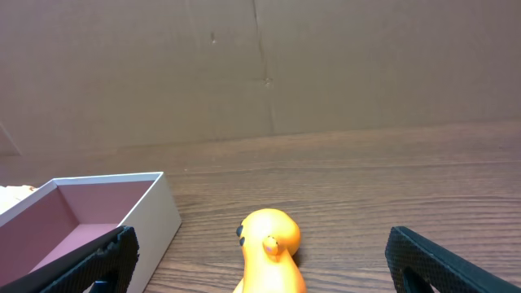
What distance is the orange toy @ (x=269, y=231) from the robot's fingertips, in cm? 19.0
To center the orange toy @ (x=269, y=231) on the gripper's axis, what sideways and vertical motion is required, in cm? 1.1 to the right, 12.6 down
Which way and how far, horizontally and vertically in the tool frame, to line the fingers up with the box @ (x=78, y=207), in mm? 281 to the left, 185 down
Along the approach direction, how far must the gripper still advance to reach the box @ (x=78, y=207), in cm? 25.7
